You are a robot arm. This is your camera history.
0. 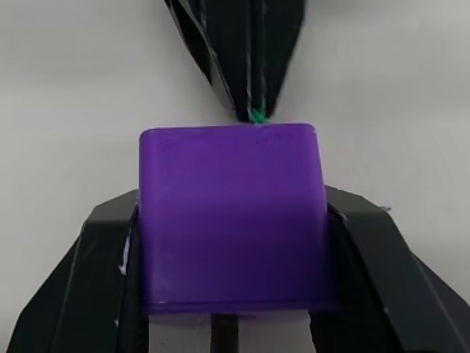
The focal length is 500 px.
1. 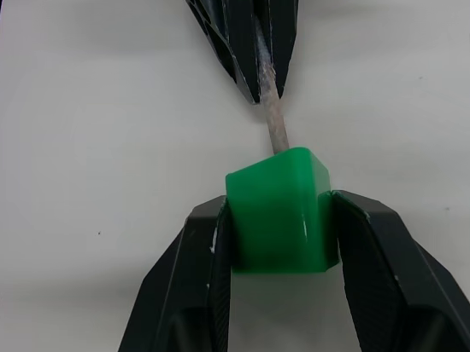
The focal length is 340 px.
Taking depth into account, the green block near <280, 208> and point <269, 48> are 47 millimetres apart.
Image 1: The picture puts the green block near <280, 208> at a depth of 80 millimetres.
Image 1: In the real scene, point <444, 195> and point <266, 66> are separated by 62 millimetres, point to point.
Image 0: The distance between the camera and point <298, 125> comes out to 85 millimetres.
